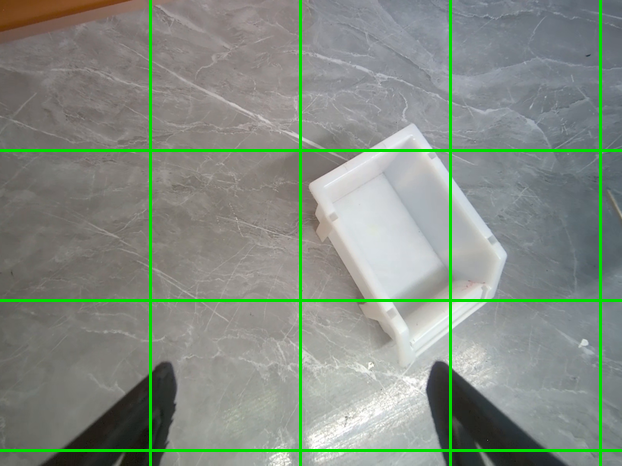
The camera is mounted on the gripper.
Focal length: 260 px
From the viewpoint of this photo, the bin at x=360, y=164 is 241 millimeters away.
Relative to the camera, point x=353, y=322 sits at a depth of 290 millimeters.
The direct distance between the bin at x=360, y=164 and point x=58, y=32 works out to 432 millimeters.
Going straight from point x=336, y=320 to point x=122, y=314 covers 227 millimeters.
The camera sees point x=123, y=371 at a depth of 261 millimeters.
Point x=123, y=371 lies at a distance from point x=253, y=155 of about 256 millimeters.
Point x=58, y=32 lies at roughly 333 millimeters from the camera.
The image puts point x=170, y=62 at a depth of 337 millimeters.
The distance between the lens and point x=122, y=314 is 272 millimeters.
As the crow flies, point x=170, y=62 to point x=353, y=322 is 383 millimeters.
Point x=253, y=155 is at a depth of 320 millimeters.
